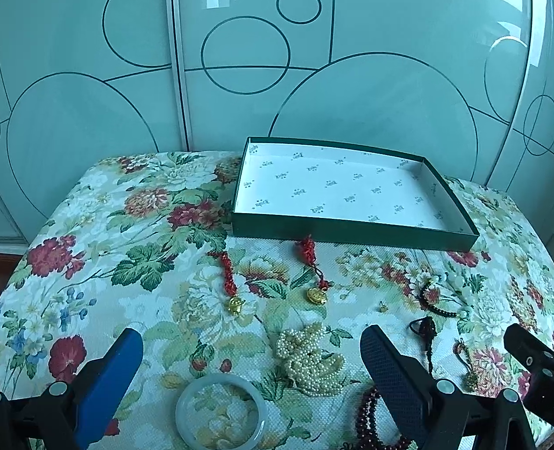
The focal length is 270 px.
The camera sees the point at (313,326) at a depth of 221mm.
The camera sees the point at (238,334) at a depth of 220mm.
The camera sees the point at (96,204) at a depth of 348mm.
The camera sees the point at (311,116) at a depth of 474mm.
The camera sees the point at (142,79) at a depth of 409mm.
